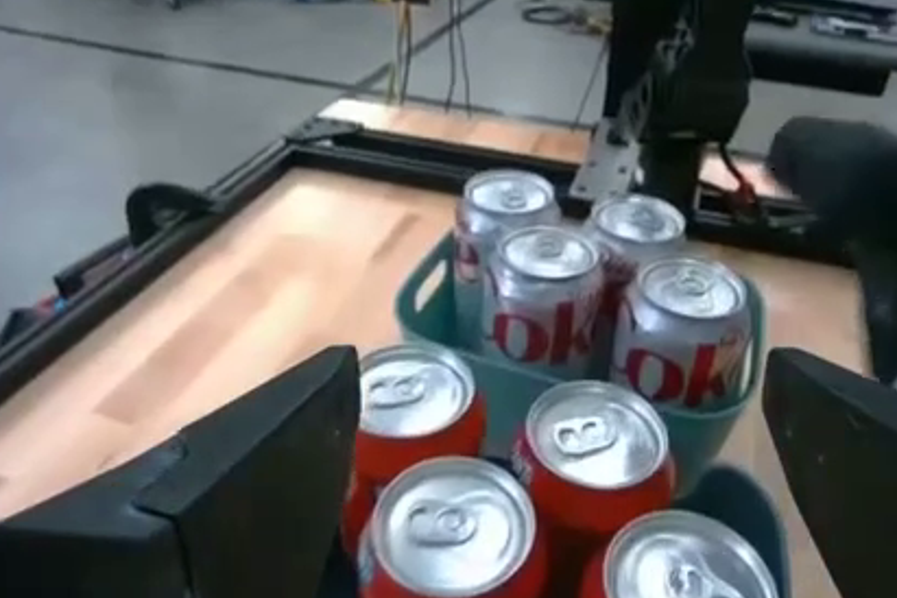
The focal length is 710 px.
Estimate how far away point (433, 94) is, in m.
3.077
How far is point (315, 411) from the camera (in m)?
0.085
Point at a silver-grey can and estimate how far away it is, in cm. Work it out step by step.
Position in the image: (682, 337)
Edge pixels: (671, 407), (695, 258)
Size in pixels = √((695 − 671)² + (407 − 258)²) = 151 px
Real size ≈ 7.7 cm
Distance from the camera = focal length × real size / size in pixels = 710 × 7.7 / 151 = 36.2 cm
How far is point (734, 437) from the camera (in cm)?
43.7
